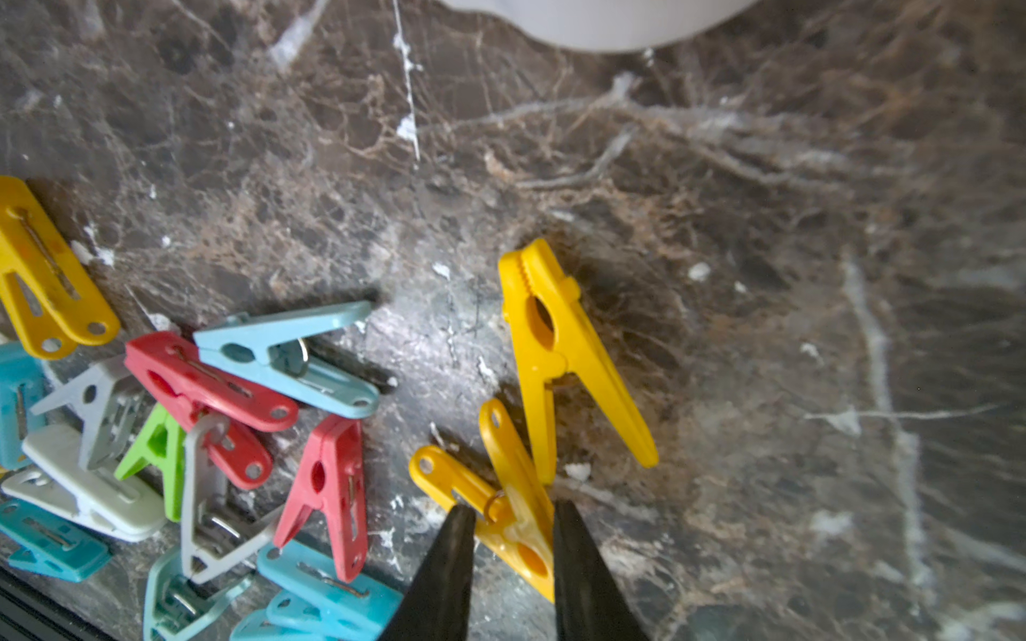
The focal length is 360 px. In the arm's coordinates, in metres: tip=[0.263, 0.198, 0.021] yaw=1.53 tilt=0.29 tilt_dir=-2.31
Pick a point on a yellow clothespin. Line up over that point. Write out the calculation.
Yellow clothespin: pixel (516, 533)
Spot straight below the gripper: (513, 523)
Error right in the picture ≈ 0.001 m
Error up in the picture ≈ -0.003 m
Picture right, in the arm's axes = (cos(yaw), sin(yaw)) = (cos(1.53), sin(1.53)) = (0.041, 0.999)
Picture up, in the arm's axes = (-sin(yaw), cos(yaw)) = (-0.999, 0.041)
Move = error right × picture right + error up × picture up = 0.001 × (0.041, 0.999) + (-0.003) × (-0.999, 0.041) = (0.003, 0.001) m
Target = tip + move = (0.263, 0.198) + (0.003, 0.001) = (0.266, 0.199) m
Distance to move = √(0.003² + 0.001²) = 0.003 m
Already lined up (within 0.02 m)? 0.003 < 0.02, so yes
